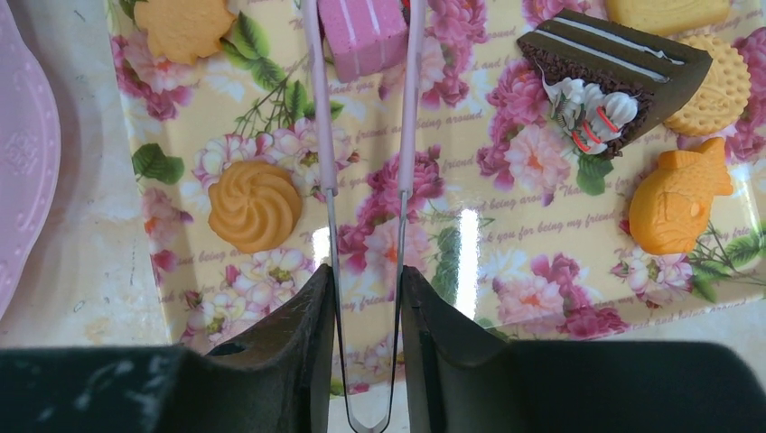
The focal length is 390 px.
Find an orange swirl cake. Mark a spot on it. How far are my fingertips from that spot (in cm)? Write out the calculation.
Where the fingertips would meet: pixel (372, 273), depth ~ 14.9 cm
Orange swirl cake: pixel (256, 203), depth ~ 16.9 cm
Forward = object depth - fingertip depth = 16.9 - 14.9 = 2.0 cm
Right of the fingertips ~ -5.1 cm
Down from the fingertips ~ -2.7 cm
Total distance = sqrt(forward**2 + right**2 + down**2) = sqrt(2.0**2 + (-5.1)**2 + (-2.7)**2) = 6.1 cm
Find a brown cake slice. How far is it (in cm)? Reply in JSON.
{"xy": [623, 76], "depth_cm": 15.0}
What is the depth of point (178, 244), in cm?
17.8
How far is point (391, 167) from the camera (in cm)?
18.4
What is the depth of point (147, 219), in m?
0.167
